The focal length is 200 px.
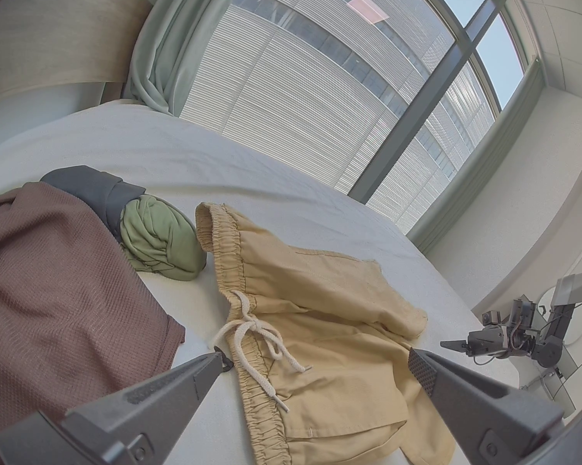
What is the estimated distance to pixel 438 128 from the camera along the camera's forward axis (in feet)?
4.17

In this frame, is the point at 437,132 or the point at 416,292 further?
the point at 437,132

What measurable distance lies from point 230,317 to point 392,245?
0.88 m

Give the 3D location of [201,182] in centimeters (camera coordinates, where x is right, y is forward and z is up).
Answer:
(-19.9, 43.1, 11.3)

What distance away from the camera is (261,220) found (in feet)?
1.41

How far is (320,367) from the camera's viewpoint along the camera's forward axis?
19.0 centimetres

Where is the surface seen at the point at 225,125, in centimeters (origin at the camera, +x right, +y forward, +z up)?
(-37.7, 107.1, 61.7)

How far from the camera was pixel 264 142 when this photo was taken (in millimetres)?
1191

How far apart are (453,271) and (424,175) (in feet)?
3.21

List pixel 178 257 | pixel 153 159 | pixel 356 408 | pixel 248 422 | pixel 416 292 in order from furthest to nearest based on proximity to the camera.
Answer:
1. pixel 416 292
2. pixel 153 159
3. pixel 178 257
4. pixel 356 408
5. pixel 248 422

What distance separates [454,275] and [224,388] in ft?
7.14

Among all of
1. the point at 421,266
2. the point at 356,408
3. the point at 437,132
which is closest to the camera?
the point at 356,408

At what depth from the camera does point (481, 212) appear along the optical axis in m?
1.47

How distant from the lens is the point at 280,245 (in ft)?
0.76

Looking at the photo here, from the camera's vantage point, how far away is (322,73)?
101.4 cm

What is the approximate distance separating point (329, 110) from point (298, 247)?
3.670 ft

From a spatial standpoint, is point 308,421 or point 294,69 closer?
point 308,421

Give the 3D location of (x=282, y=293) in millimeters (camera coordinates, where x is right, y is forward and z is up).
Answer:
(-10, 216, -67)

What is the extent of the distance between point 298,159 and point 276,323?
1.25 metres

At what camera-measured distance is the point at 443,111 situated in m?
1.19

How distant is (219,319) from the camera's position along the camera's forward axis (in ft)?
0.68

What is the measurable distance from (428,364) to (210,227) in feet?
0.81
